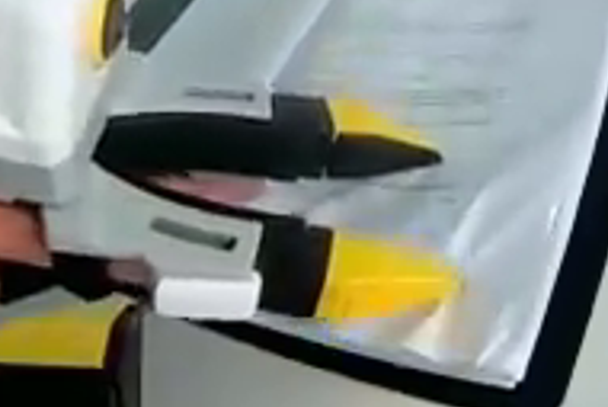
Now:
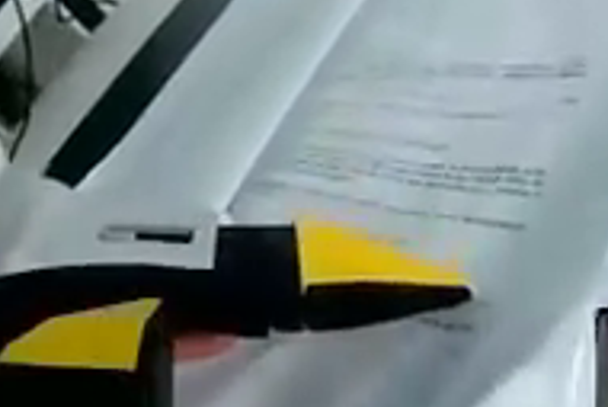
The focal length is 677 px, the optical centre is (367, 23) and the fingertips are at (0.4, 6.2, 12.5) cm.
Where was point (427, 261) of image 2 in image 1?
[423, 141]
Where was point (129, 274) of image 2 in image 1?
[207, 122]
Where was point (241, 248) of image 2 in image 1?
[289, 108]
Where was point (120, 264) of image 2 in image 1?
[202, 113]
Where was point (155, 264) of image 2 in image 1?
[228, 113]
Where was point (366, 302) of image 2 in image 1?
[374, 155]
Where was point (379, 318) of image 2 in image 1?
[378, 172]
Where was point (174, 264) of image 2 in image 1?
[242, 113]
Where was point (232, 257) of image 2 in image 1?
[283, 114]
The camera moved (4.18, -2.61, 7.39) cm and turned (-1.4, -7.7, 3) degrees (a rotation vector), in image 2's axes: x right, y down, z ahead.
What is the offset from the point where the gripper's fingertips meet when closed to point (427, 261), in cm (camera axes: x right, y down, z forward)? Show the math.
Same point in image 1: (423, 141)
Lens distortion: small
With the camera's turn undone = (423, 141) rotated by (1.4, 7.7, -3) degrees = (522, 121)
Shift in y = 121 - 261 = -140 px
Pixels from centre = 121 - 23 = 98 px
Depth = (focal length * move down - pixels from centre * move ahead) / shift = (677 * (-2.61) - 98 * 7.39) / (-140) = (-1766.97 - 724.22) / (-140) = -2491.19 / (-140) = 17.8 cm
Right of the camera ~ 1.7 cm
Down from the camera ~ 6.5 cm
From the fingertips = (right, down, depth) - fingertips = (1.7, 6.5, 17.8) - (0.4, 6.2, 12.5) = (1.3, 0.3, 5.3) cm
Is that point where the fingertips would close? no
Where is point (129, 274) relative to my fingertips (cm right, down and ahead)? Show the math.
Same point in image 1: (207, 122)
Lens distortion: too large to triangulate
Depth ~ 16.1 cm
Right of the camera ~ -6.2 cm
Down from the camera ~ 6.5 cm
From the fingertips = (right, down, depth) - fingertips = (-6.2, 6.5, 16.1) - (0.4, 6.2, 12.5) = (-6.6, 0.3, 3.6) cm
Is that point where the fingertips would close? no
